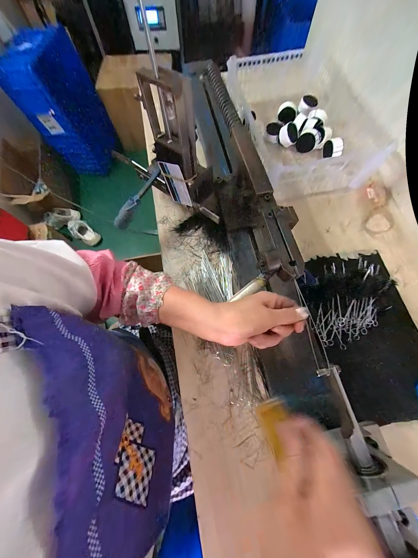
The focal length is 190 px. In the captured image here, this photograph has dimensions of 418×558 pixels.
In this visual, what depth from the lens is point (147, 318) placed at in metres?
0.29

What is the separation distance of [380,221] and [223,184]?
1.267 feet

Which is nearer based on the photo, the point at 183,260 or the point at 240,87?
the point at 183,260

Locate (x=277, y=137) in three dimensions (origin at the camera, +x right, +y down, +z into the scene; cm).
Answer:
(18.8, -38.8, 53.3)

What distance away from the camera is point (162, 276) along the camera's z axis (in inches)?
11.72

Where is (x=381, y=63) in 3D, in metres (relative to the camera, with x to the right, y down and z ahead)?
(0.370, -0.464, 0.417)

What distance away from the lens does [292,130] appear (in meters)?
0.52

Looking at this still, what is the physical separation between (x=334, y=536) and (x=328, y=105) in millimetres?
792

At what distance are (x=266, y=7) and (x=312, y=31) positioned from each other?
1.04 meters

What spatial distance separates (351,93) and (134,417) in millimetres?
804

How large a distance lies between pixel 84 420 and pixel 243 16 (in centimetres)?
211.5

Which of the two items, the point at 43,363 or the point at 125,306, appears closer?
the point at 43,363

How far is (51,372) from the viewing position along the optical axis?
0.500 ft

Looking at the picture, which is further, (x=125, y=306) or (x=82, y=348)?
(x=125, y=306)

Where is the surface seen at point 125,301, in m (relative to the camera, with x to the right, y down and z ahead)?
(-0.121, 0.033, 0.280)

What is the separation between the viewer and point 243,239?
43.3 centimetres

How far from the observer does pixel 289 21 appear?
1150 mm

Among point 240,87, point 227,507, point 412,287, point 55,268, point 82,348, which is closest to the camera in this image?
point 82,348

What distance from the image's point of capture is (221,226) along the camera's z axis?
1.516ft

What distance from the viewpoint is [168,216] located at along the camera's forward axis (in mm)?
494

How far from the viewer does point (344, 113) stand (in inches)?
20.07

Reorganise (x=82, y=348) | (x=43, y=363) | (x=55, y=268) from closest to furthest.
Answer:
(x=43, y=363) → (x=82, y=348) → (x=55, y=268)

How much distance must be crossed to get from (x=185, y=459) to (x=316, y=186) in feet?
2.17
